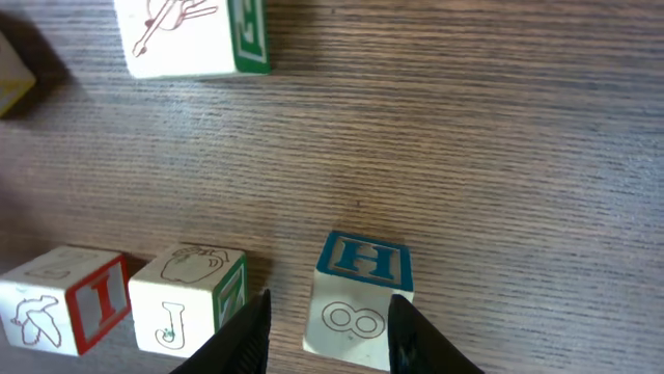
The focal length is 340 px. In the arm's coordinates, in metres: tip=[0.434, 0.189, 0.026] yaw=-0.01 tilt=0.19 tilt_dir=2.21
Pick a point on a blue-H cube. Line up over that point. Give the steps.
Blue-H cube: pixel (357, 301)
Where the gripper would land: (330, 299)
Gap right in the picture ≈ 0.008 m
Gap up in the picture ≈ 0.000 m
Picture right, in the arm's axes = (cos(yaw), sin(yaw)) = (cos(-0.01), sin(-0.01)) = (1.000, -0.010)
Picture up, in the arm's axes = (-sin(yaw), cos(yaw)) = (0.010, 1.000)
Move = gap right · picture right + gap up · picture up = 0.008 · (1.000, -0.010) + 0.000 · (0.010, 1.000) = (0.008, 0.000) m
Goal = tip + move = (0.434, 0.189) + (0.008, 0.000) = (0.442, 0.189) m
Distance to move = √(0.008² + 0.000²) = 0.008 m
Lined up before moving (within 0.02 m)? 0.008 < 0.02, so yes
